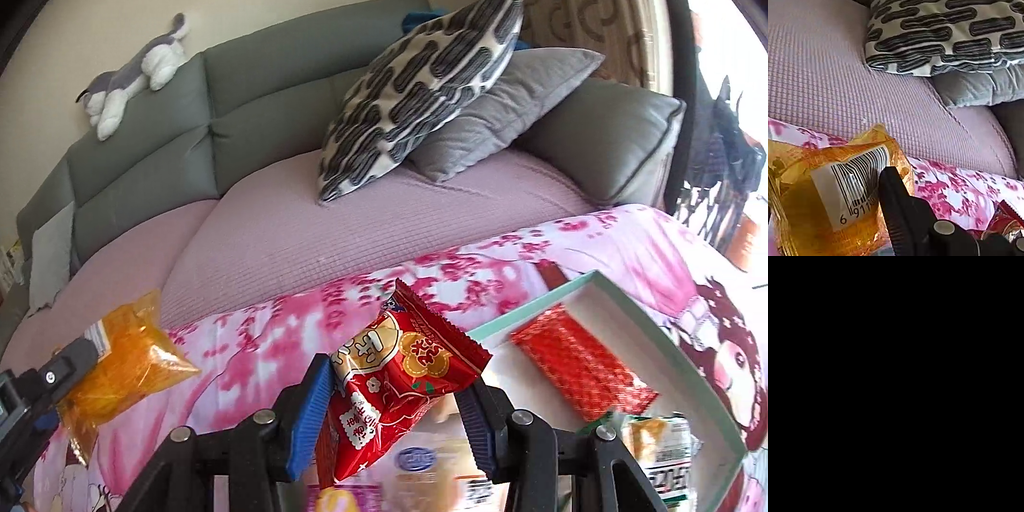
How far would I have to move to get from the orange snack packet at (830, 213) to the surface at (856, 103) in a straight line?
318 mm.
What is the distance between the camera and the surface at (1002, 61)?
511 mm.
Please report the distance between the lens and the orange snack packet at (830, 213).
94 mm.
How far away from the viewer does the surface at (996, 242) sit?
80 mm.
